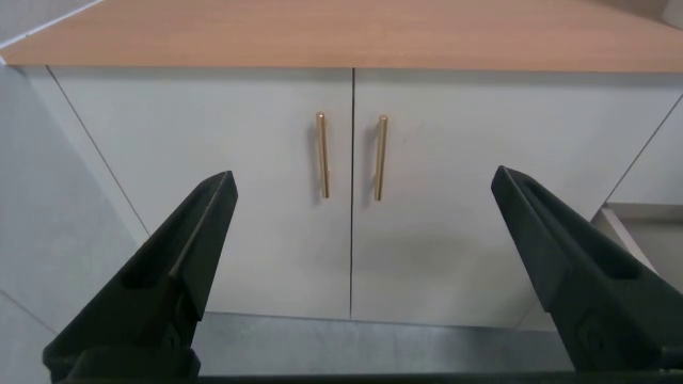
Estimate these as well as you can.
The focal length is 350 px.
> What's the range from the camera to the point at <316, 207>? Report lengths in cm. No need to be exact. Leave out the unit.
56
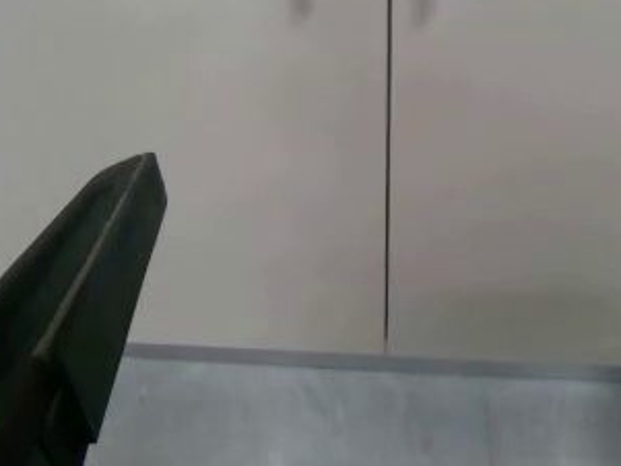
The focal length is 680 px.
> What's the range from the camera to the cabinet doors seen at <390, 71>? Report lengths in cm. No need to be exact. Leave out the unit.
45
